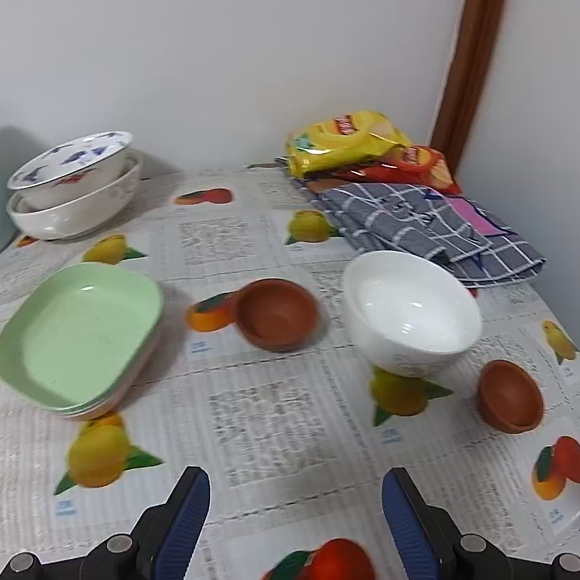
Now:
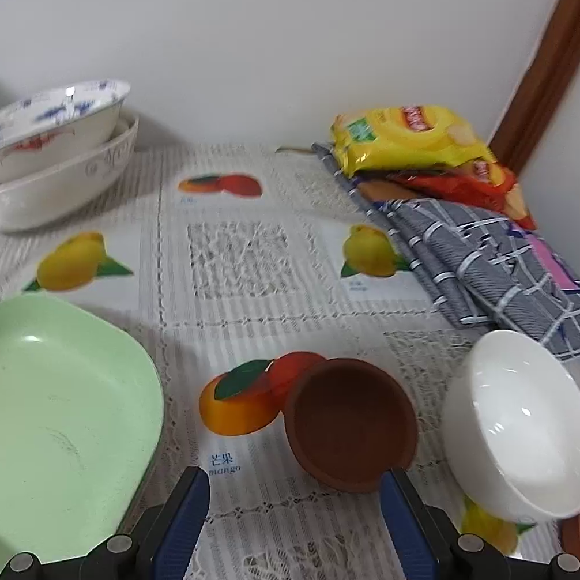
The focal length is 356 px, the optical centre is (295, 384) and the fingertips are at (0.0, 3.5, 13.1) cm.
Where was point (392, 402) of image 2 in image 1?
[303, 301]
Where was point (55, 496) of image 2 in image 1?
[96, 365]
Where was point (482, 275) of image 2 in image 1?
[382, 224]
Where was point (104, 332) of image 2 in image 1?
[130, 276]
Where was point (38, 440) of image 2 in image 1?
[88, 340]
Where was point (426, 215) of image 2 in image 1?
[346, 193]
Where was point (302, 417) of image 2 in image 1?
[244, 311]
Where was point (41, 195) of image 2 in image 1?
[79, 213]
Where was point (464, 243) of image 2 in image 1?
[371, 206]
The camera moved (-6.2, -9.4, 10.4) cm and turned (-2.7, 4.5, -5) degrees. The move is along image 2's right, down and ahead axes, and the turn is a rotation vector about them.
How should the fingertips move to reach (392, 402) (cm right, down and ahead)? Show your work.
Match in image 1: (303, 301)
Lens distortion: small
Without the rotation = (303, 301) rotated by (2.7, -4.5, 5) degrees = (283, 283)
Parallax in y = 283 - 402 = -119 px
Pixels from centre = 283 - 384 = -101 px
Depth = (focal length * move down - pixels from centre * move ahead) / parallax = (356 * (-9.4) - (-101) * 10.4) / (-119) = (-3346.4 - (-1050.4)) / (-119) = -2296 / (-119) = 19.3 cm
Right of the camera = (x - centre x) * depth / focal length = (392 - 295) * 19.3 / 356 = 5.3 cm
Down from the camera = (y - centre y) * depth / focal length = (402 - 384) * 19.3 / 356 = 1.0 cm
Offset = (right, down, depth) - fingertips = (5.3, 1.0, 19.3) - (0.0, 3.5, 13.1) = (5.3, -2.5, 6.2) cm
Is that point where the fingertips would close? no
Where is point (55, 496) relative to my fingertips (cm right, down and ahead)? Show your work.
Match in image 1: (96, 365)
Lens distortion: too large to triangulate
Depth by eye: about 13.6 cm
Right of the camera: about -11.6 cm
Down from the camera: about 5.3 cm
Offset = (right, down, depth) - fingertips = (-11.6, 5.3, 13.6) - (0.0, 3.5, 13.1) = (-11.6, 1.8, 0.5) cm
Is that point where the fingertips would close? no
